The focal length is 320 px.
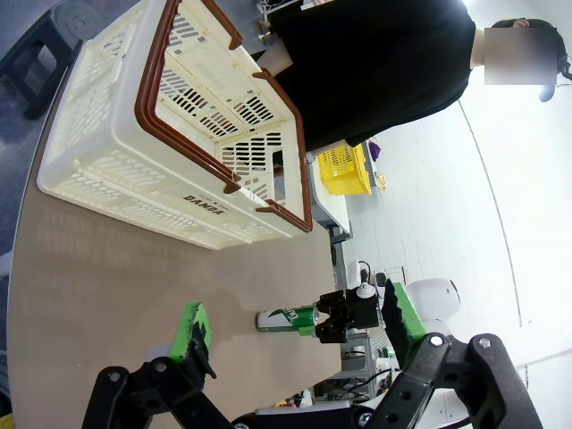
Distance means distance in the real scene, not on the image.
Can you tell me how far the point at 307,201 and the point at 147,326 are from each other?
0.345 m

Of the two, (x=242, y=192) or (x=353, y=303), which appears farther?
(x=353, y=303)

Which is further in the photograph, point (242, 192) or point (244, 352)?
point (244, 352)

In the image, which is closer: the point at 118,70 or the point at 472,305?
the point at 118,70

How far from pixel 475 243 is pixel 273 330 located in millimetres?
4183

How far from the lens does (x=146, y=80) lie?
0.226 meters

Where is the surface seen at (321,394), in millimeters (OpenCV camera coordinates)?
(345, 1763, 2927)

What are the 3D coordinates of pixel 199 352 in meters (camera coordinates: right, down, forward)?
(-0.036, 0.054, 0.121)

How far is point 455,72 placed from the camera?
76.8cm

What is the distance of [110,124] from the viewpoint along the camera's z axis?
0.741ft

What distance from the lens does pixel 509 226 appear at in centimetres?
375.4

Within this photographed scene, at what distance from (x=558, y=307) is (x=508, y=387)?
486.1 cm

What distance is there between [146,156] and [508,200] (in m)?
4.841

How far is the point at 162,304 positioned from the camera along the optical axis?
468 mm

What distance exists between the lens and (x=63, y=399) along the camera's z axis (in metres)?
0.272

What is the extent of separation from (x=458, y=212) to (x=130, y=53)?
469.7 cm

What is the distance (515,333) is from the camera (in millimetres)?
3372

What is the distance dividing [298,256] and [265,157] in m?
0.454

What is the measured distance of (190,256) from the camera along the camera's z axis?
55.5 cm

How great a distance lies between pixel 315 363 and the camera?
96.6 cm

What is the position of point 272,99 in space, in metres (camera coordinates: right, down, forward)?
(-0.028, -0.222, 0.572)

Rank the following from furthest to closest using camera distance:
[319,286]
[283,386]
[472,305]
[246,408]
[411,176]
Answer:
1. [411,176]
2. [472,305]
3. [319,286]
4. [283,386]
5. [246,408]

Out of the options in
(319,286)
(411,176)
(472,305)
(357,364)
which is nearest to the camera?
(319,286)
